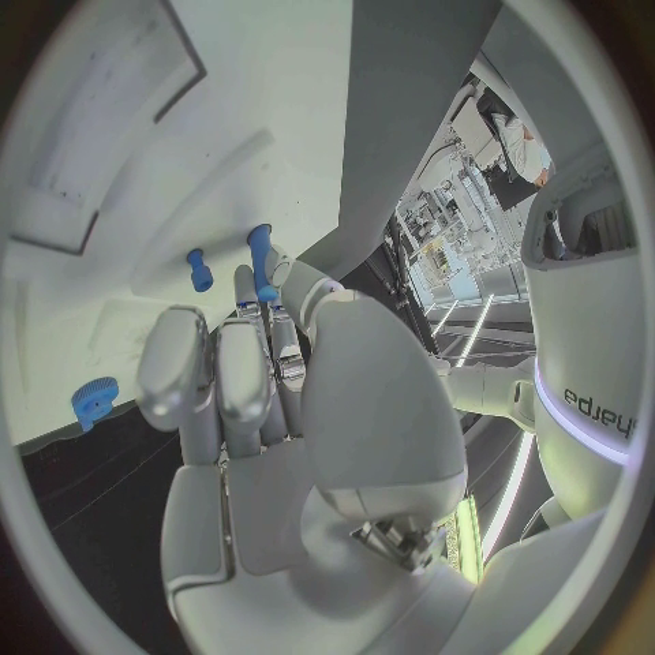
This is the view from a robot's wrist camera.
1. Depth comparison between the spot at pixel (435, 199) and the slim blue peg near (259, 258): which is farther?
I'd go with the spot at pixel (435, 199).
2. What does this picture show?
A grey robot hand reaches toward small blue parts on a white surface, with part of the robot's body and a cluttered room in the background.
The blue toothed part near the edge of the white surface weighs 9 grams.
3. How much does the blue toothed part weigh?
9 grams
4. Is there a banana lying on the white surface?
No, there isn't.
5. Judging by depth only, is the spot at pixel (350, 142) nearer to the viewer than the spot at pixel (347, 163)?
yes
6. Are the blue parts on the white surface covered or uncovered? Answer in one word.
Uncovered
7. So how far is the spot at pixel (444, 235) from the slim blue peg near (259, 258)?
approx 371.1 centimetres
